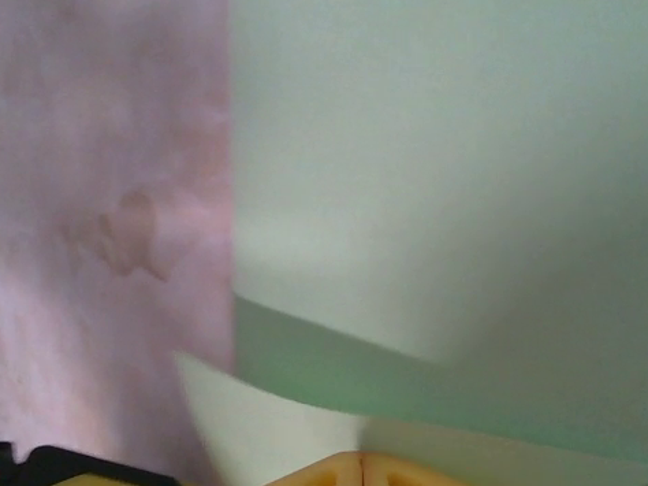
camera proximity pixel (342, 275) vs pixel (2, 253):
pixel (342, 275)
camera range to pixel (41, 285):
23.6 cm
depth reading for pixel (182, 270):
15.1 cm
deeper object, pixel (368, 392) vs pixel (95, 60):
pixel (95, 60)
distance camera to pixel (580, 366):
7.5 cm
